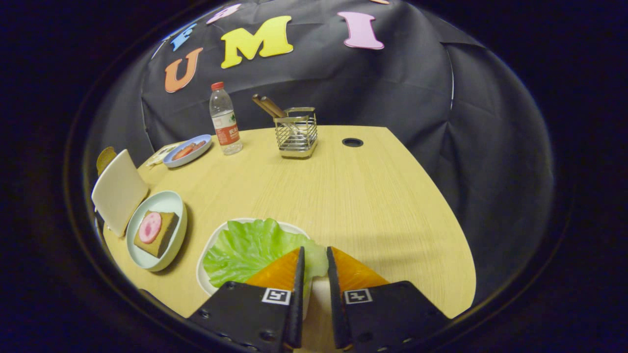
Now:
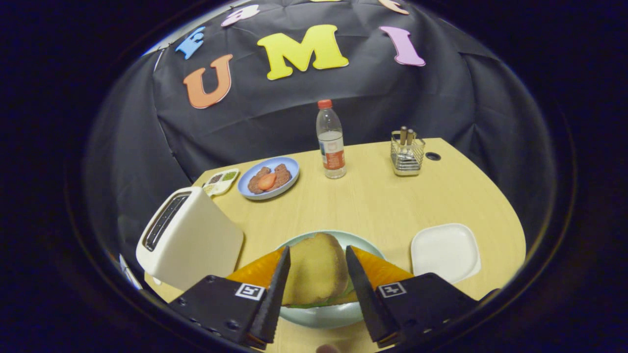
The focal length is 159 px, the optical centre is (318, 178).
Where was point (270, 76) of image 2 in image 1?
[223, 65]
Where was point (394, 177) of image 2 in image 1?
[278, 157]
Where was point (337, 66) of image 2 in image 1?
[281, 53]
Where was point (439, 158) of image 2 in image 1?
[361, 145]
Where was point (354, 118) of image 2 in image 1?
[289, 102]
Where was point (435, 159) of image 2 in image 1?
[353, 146]
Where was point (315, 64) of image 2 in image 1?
[261, 53]
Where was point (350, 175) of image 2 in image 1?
[241, 152]
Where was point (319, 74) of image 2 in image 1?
[263, 61]
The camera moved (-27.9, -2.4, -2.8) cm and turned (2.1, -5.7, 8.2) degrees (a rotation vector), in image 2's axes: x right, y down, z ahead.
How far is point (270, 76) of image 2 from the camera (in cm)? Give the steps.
In image 1: (223, 65)
Lens distortion: too large to triangulate
Depth ≈ 53.4 cm
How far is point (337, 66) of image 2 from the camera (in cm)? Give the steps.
In image 1: (281, 53)
Lens distortion: too large to triangulate
Depth ≈ 50.5 cm
